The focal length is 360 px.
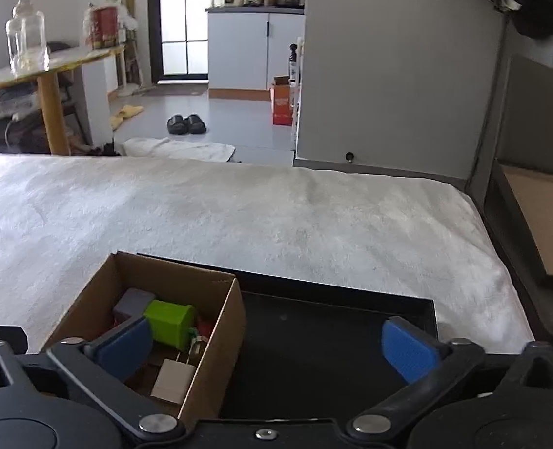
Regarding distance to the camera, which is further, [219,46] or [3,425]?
[219,46]

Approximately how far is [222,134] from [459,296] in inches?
74.35

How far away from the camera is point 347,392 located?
35.2 cm

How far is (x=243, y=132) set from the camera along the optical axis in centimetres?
216.2

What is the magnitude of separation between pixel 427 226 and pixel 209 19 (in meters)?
2.47

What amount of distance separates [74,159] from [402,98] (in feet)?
4.42

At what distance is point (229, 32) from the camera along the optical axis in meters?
2.44

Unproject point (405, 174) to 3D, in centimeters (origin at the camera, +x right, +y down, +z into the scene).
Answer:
(63.5, -24.8, 171.0)

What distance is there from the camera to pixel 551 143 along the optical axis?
697 millimetres

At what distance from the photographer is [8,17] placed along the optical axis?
1.29 metres

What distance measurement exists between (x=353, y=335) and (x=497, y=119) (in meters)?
1.48

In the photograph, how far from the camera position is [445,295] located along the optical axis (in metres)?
0.48

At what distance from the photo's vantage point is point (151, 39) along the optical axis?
2.89 meters

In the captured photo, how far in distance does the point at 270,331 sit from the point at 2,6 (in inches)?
81.06

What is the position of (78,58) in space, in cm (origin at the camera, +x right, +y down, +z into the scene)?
(-55.2, -47.1, 84.0)

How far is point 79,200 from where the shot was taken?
65.9 cm

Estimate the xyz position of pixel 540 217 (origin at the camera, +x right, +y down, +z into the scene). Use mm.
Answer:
(537, -16, 601)

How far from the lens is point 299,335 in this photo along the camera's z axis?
415 millimetres

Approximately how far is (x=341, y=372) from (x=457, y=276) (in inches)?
10.35

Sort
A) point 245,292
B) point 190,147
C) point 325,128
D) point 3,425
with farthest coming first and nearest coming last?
point 190,147
point 325,128
point 245,292
point 3,425

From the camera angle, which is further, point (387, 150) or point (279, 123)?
point (279, 123)

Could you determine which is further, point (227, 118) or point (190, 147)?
point (227, 118)

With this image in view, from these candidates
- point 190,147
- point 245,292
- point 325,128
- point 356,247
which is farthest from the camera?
point 190,147
